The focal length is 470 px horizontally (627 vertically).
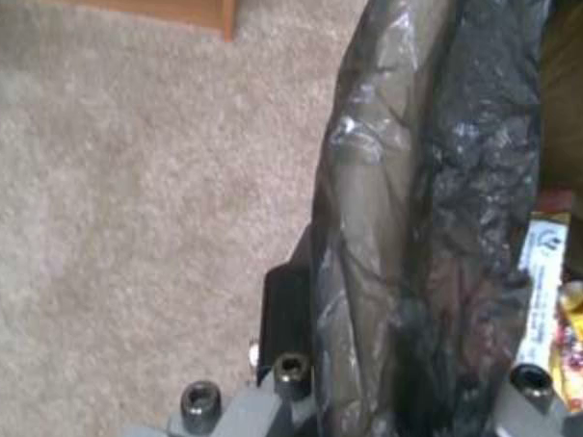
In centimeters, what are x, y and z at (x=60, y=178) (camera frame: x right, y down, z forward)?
(-26.9, -3.5, 54.8)

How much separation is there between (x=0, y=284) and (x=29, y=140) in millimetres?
149

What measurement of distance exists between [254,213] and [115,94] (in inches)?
8.88

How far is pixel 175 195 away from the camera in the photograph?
22.01 inches

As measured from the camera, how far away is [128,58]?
650 mm

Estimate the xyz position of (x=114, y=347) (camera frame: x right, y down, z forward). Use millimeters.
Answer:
(-177, 97, 469)

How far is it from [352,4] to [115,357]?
0.551 m

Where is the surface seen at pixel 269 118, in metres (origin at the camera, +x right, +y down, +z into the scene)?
(-0.029, -0.100, 0.633)

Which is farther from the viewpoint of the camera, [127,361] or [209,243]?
[209,243]

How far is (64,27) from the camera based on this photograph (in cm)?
65.9

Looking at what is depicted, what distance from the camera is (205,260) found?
0.525 metres

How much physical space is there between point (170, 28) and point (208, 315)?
13.88 inches

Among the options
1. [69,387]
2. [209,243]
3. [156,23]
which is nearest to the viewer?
[69,387]

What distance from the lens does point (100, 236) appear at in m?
0.522

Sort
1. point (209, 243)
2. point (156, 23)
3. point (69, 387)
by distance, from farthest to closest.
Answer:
point (156, 23), point (209, 243), point (69, 387)

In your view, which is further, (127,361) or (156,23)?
(156,23)

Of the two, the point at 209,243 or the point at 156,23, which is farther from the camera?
the point at 156,23

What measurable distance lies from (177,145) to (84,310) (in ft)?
0.628

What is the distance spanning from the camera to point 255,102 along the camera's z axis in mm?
645

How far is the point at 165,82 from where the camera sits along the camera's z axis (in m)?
0.639

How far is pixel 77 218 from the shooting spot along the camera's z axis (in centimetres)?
52.8

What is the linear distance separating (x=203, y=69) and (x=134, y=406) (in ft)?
1.183

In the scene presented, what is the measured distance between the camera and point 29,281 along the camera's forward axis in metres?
0.486
